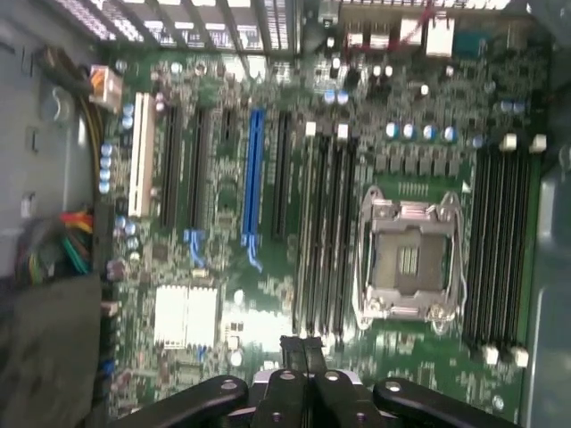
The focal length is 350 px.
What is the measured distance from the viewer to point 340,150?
0.823 feet

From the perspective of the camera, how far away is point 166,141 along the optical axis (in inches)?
9.99

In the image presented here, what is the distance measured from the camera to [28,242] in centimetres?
19.7

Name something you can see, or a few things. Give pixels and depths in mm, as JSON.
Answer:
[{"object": "black slot bank", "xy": [321, 232], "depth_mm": 256}, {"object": "CPU socket", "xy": [409, 258], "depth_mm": 253}]

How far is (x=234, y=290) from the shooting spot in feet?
0.853

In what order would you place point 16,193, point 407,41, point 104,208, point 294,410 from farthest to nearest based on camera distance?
point 104,208
point 407,41
point 16,193
point 294,410

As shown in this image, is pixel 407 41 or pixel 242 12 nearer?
pixel 242 12

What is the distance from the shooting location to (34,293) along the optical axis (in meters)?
0.180

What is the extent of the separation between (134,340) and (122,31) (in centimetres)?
22.1

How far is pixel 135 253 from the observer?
26.3cm

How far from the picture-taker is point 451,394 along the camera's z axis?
25.6cm

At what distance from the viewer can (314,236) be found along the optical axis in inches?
10.08

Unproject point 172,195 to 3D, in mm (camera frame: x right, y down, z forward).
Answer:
(-83, -17, 260)

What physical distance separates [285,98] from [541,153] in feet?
0.609

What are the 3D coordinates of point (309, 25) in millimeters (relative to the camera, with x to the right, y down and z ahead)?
(17, -134, 243)

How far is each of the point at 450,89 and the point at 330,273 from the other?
15.9 cm

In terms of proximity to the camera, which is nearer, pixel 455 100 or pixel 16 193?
pixel 16 193

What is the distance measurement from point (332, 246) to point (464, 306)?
0.344ft
